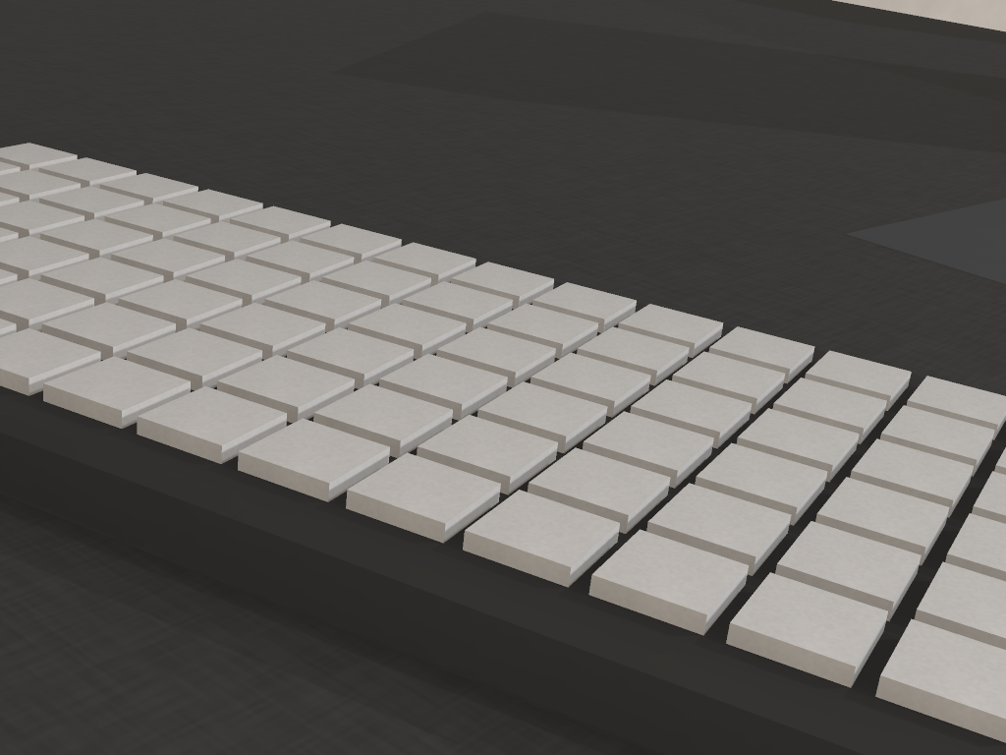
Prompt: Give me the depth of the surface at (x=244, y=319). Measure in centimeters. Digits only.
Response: 26.0

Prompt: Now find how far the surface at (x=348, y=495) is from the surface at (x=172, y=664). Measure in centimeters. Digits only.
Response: 3.3

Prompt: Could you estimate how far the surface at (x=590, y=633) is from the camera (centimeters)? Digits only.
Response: 17.9

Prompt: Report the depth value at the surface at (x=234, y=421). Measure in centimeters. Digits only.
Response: 21.9

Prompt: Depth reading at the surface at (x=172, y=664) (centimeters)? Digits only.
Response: 18.7

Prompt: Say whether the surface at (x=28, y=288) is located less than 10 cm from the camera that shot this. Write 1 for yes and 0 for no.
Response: 0

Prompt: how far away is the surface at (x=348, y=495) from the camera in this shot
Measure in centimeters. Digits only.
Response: 20.2

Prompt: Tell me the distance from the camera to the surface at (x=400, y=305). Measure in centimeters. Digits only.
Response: 27.7

